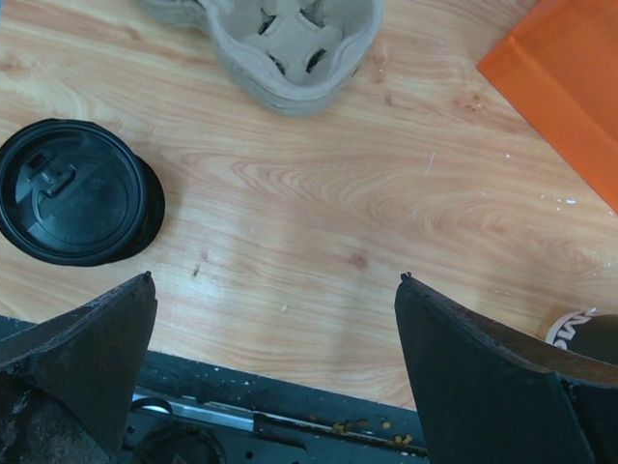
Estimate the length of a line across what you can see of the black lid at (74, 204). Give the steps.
Actual size ≈ 9.1 cm
Endpoints: (72, 264), (79, 121)
Size in the image = √((79 − 72)² + (264 − 121)²) = 143 px
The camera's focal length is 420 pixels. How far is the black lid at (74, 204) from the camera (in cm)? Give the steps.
Depth = focal length × actual size / size in the image = 420 × 9.1 / 143 = 26.7 cm
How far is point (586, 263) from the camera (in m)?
0.368
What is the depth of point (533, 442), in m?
0.070
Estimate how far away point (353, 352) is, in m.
0.360
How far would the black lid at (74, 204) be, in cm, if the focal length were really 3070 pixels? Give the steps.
Depth = focal length × actual size / size in the image = 3070 × 9.1 / 143 = 195.4 cm
